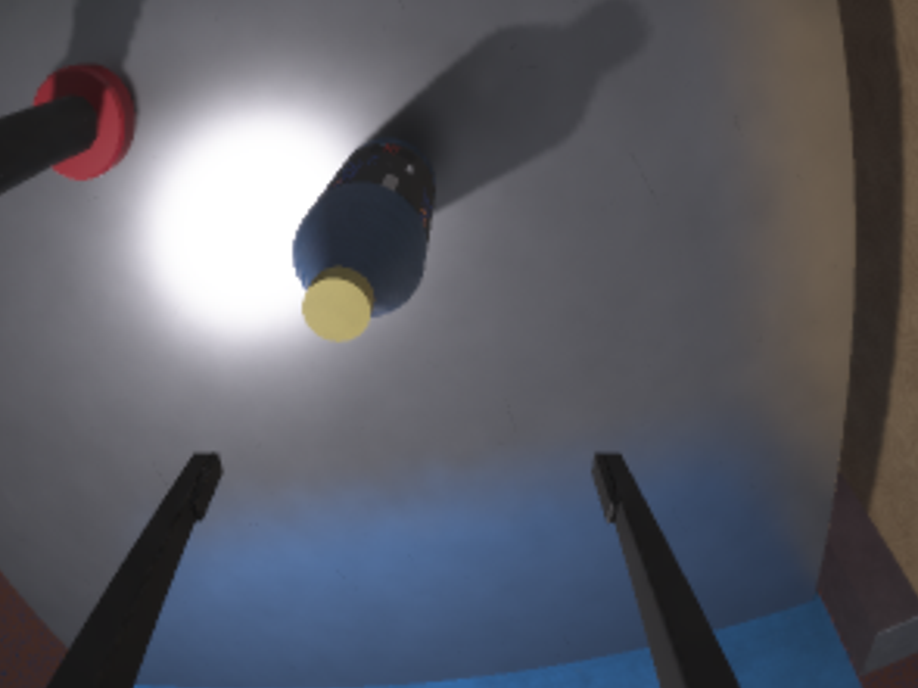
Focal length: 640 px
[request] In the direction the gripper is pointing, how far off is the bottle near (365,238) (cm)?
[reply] Roughly 15.0 centimetres.
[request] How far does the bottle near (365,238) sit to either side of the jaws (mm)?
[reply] 25 millimetres to the left.
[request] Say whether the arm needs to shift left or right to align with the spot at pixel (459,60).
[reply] Right.
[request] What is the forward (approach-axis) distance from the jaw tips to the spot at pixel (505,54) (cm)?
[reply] Roughly 31.1 centimetres.
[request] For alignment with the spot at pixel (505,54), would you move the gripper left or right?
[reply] Right.
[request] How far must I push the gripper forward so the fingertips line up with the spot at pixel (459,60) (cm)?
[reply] Roughly 31.2 centimetres.
